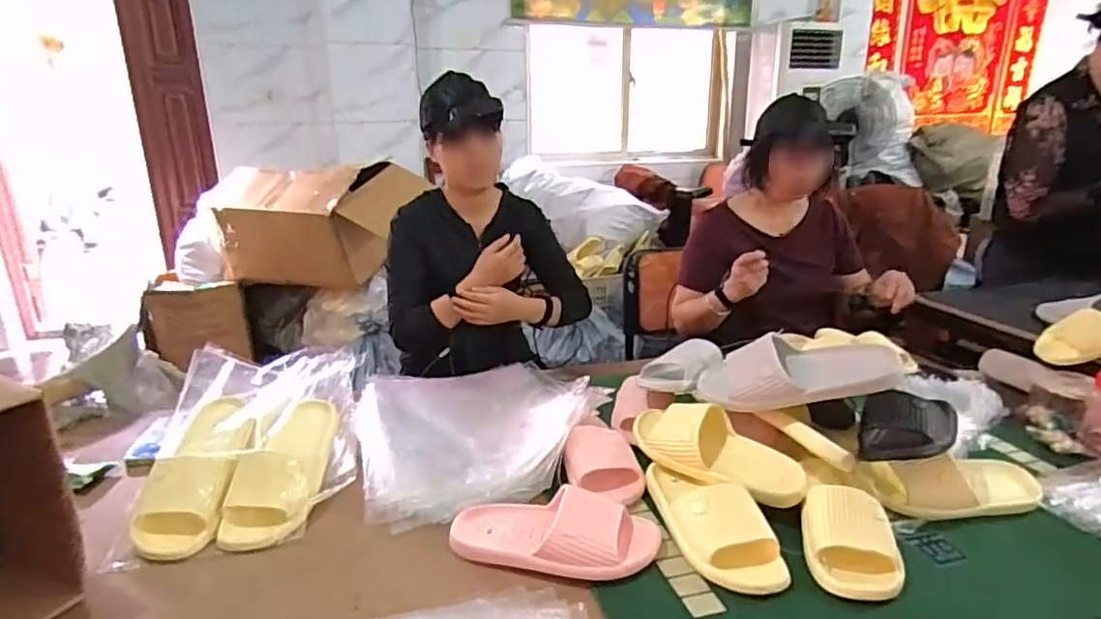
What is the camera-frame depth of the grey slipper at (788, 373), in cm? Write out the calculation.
Edges: (695, 390), (899, 356)
Actual size across the view: about 30.1 cm
Size in pixels = sqrt((899 - 695)^2 + (390 - 356)^2) = 207 px
Focal length: about 610 px
Distance = focal length * actual size / size in pixels = 610 * 30.1 / 207 = 88.7 cm
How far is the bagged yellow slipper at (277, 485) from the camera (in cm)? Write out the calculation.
Edges: (306, 400), (251, 550)
Actual size across the view: about 22.0 cm
Size in pixels = sqrt((306 - 251)^2 + (550 - 400)^2) = 160 px
Distance = focal length * actual size / size in pixels = 610 * 22.0 / 160 = 83.9 cm
